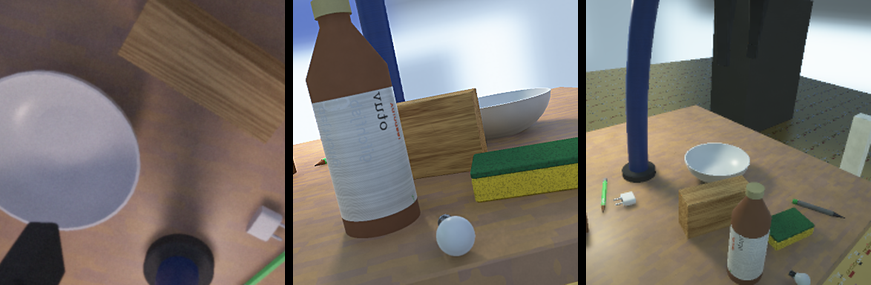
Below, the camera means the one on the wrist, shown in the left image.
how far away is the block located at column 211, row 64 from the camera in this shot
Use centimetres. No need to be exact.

Somewhere near 39 centimetres.

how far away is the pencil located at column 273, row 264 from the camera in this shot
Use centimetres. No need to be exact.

Somewhere near 57 centimetres.

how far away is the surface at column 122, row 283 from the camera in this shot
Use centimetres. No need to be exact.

Somewhere near 63 centimetres.

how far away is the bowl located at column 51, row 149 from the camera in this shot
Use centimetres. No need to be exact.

Somewhere near 55 centimetres.

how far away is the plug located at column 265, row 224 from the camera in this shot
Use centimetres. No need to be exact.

Somewhere near 54 centimetres.

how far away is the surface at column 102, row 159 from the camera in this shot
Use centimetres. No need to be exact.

Somewhere near 55 centimetres.

